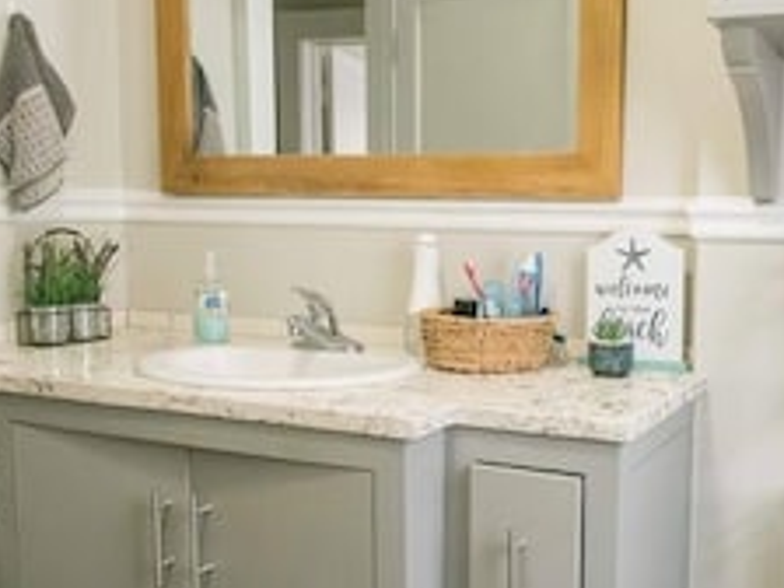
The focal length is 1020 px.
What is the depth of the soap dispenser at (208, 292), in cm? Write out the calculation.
Edge pixels: (211, 251), (211, 344)
Physical size: about 18.4 cm
Size in the image = 344 - 251 = 93 px
Depth = focal length * physical size / size in the image = 1020 * 18.4 / 93 = 201.8 cm
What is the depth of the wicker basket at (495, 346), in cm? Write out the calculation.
Edge pixels: (421, 341), (554, 345)
Physical size: about 22.3 cm
Size in the image = sqrt((554 - 421)^2 + (345 - 341)^2) = 133 px
Depth = focal length * physical size / size in the image = 1020 * 22.3 / 133 = 171.0 cm
